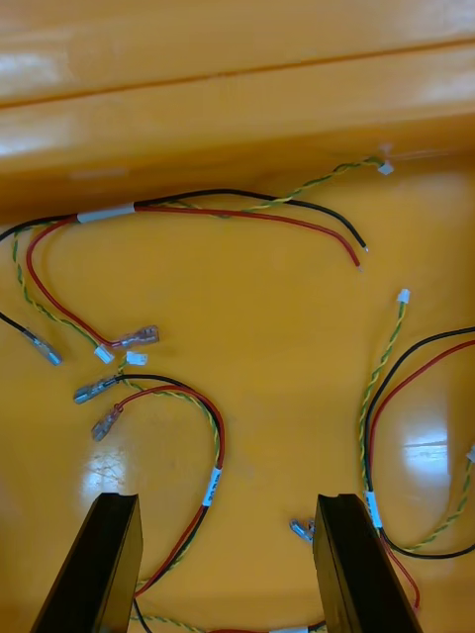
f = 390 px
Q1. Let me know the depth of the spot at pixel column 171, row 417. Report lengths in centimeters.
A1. 18.9 cm

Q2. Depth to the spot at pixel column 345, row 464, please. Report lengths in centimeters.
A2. 19.4 cm

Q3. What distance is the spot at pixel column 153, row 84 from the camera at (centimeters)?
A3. 9.2 cm

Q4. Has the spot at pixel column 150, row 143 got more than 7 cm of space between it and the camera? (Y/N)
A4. Y

